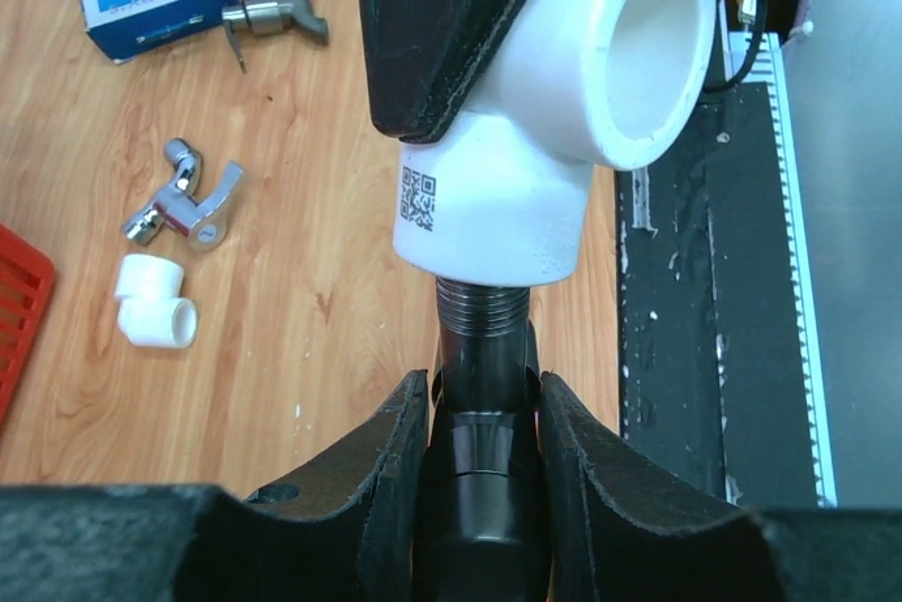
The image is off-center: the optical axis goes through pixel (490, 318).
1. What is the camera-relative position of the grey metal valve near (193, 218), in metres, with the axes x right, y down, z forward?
(-0.203, -0.069, 0.384)
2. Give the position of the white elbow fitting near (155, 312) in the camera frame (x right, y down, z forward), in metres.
(-0.215, -0.004, 0.360)
